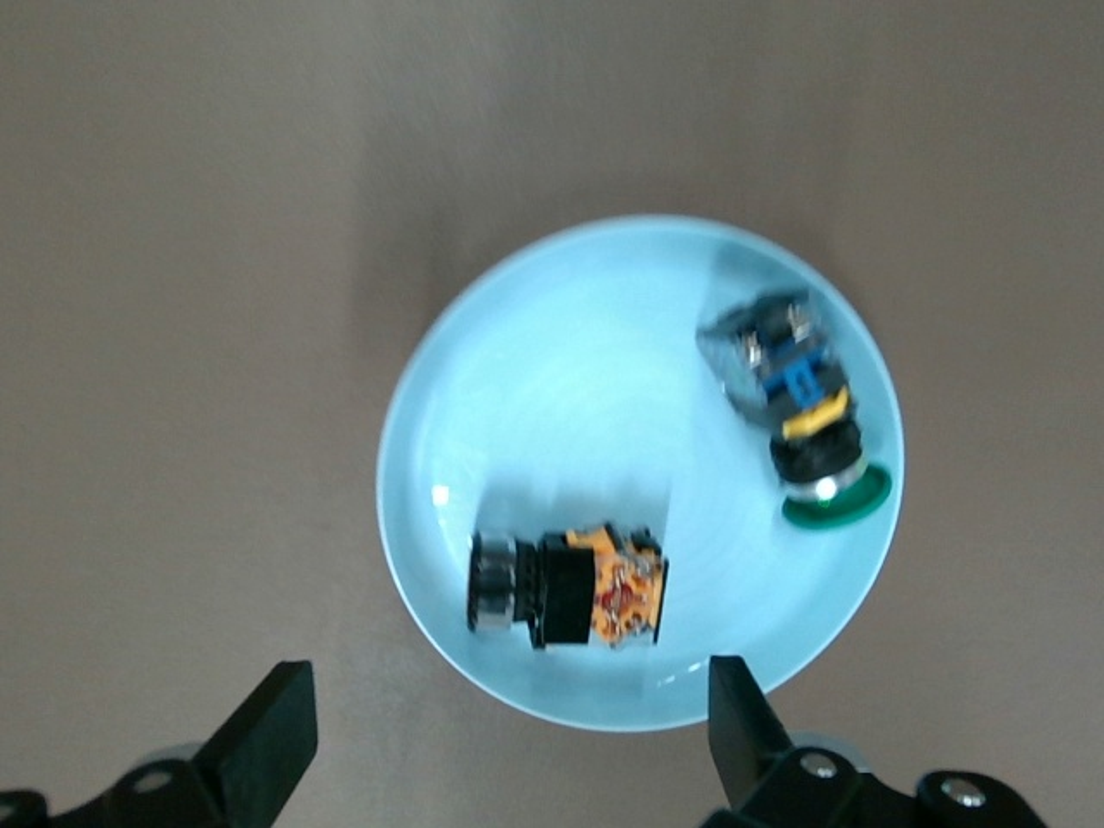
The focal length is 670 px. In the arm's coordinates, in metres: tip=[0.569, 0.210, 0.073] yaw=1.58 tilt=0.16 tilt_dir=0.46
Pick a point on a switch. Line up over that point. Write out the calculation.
Switch: at (570, 589)
Where the gripper would land: (513, 576)
Offset right in the picture ≈ 0.018 m
Offset up in the picture ≈ -0.004 m
Picture right, in the arm's axes = (cos(yaw), sin(yaw)) = (cos(1.58), sin(1.58)) = (-0.009, 1.000)
Picture up, in the arm's axes = (-sin(yaw), cos(yaw)) = (-1.000, -0.009)
Move = offset right × picture right + offset up × picture up = 0.018 × (-0.009, 1.000) + (-0.004) × (-1.000, -0.009) = (0.004, 0.018) m
Goal = tip + move = (0.569, 0.210) + (0.004, 0.018) = (0.573, 0.228) m
Length of the move = √(0.004² + 0.018²) = 0.018 m
Lined up before moving (within 0.02 m)? 0.018 < 0.02, so yes
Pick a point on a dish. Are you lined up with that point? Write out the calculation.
Dish: at (552, 414)
Where the gripper would land: (513, 576)
Offset right in the picture ≈ 0.015 m
Offset up in the picture ≈ 0.046 m
Picture right, in the arm's axes = (cos(yaw), sin(yaw)) = (cos(1.58), sin(1.58)) = (-0.009, 1.000)
Picture up, in the arm's axes = (-sin(yaw), cos(yaw)) = (-1.000, -0.009)
Move = offset right × picture right + offset up × picture up = 0.015 × (-0.009, 1.000) + 0.046 × (-1.000, -0.009) = (-0.046, 0.015) m
Goal = tip + move = (0.569, 0.210) + (-0.046, 0.015) = (0.523, 0.225) m
Length of the move = √((-0.046)² + 0.015²) = 0.048 m
Lined up (within 0.02 m)? 0.048 ≥ 0.02, so no
